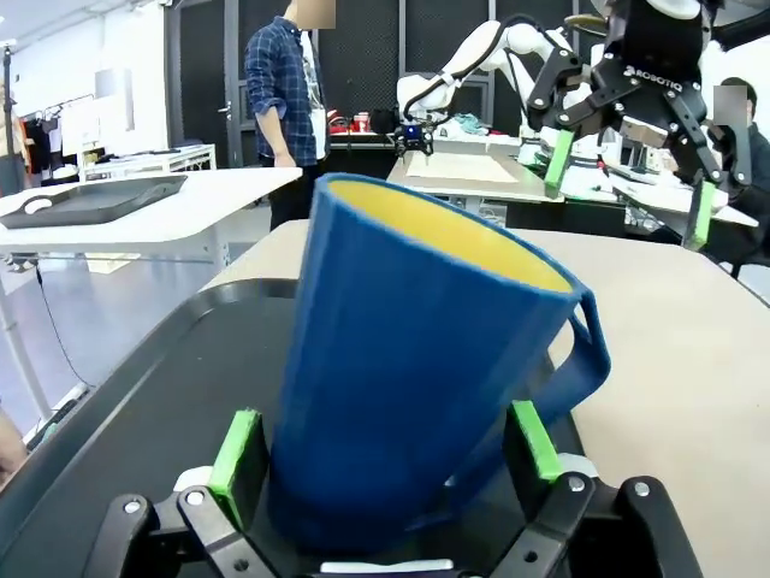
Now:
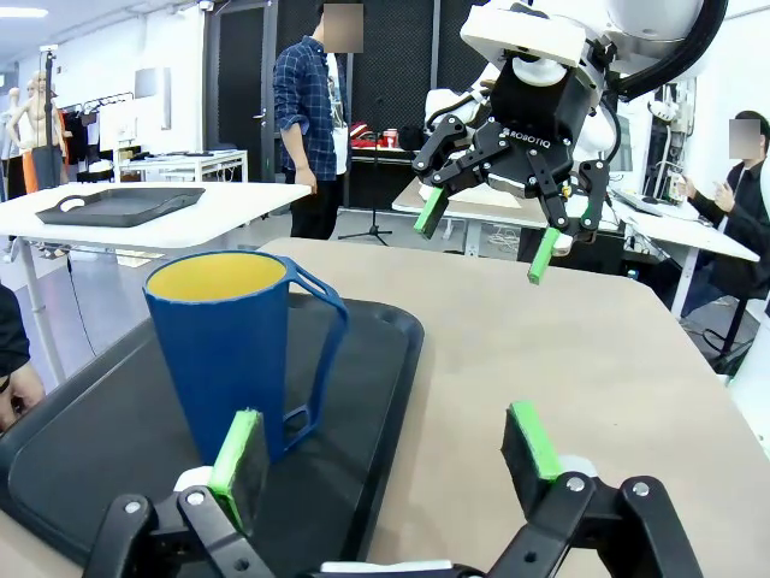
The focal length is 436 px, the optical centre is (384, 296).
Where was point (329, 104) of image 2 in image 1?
[305, 85]
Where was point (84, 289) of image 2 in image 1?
[56, 301]
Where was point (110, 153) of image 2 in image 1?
[73, 157]
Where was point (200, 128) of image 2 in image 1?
[164, 125]
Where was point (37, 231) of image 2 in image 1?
[3, 238]
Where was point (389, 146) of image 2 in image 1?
[361, 130]
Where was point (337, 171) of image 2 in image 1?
[317, 155]
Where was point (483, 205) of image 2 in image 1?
[476, 181]
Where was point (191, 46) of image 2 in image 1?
[151, 42]
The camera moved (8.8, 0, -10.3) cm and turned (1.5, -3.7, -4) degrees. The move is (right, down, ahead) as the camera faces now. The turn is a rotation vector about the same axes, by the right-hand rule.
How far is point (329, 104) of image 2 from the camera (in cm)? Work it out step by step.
Match in image 1: (305, 85)
Lens distortion: too large to triangulate
Depth ≈ 175.6 cm
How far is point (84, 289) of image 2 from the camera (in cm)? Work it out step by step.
Match in image 1: (56, 301)
Lens distortion: too large to triangulate
Depth ≈ 253.8 cm
